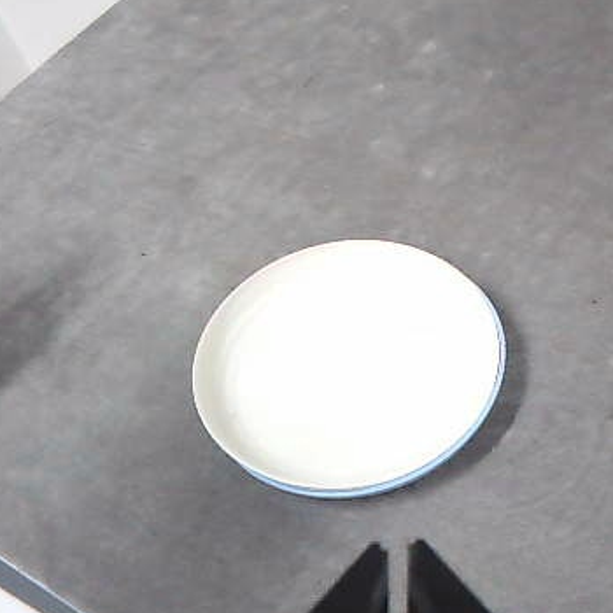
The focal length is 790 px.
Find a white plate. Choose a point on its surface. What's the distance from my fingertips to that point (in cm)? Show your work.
Where the fingertips would meet: pixel (400, 568), depth ~ 12.3 cm
White plate: pixel (351, 363), depth ~ 53.5 cm
Forward = object depth - fingertip depth = 53.5 - 12.3 = 41.2 cm
Right of the fingertips ~ -3.0 cm
Down from the fingertips ~ -4.0 cm
Distance = sqrt(forward**2 + right**2 + down**2) = sqrt(41.2**2 + (-3.0)**2 + (-4.0)**2) = 41.5 cm
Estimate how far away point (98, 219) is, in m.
0.693
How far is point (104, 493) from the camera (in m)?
0.525
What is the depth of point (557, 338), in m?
0.526
